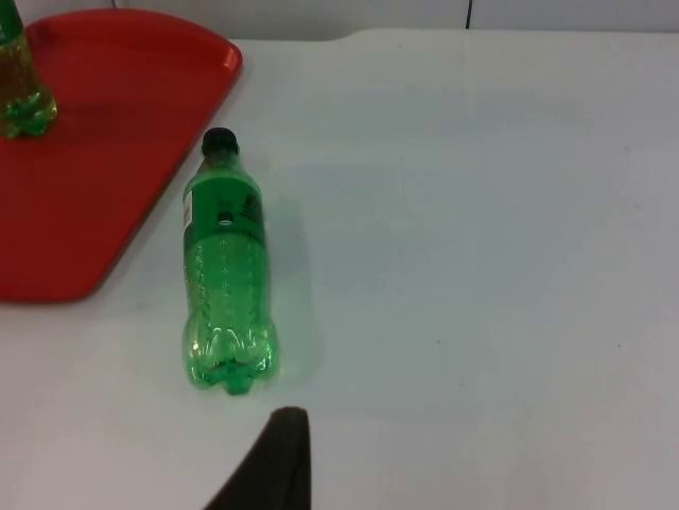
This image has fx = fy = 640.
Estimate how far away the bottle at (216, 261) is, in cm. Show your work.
Physical size ≈ 5.7 cm
Opposite edges: (185, 261), (267, 261)
Apparent size = 267 − 185 = 82 px
Distance from the camera = focal length × physical size / apparent size = 640 × 5.7 / 82 = 44.5 cm
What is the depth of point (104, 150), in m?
0.597
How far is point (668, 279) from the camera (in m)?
0.490
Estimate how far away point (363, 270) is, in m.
0.503
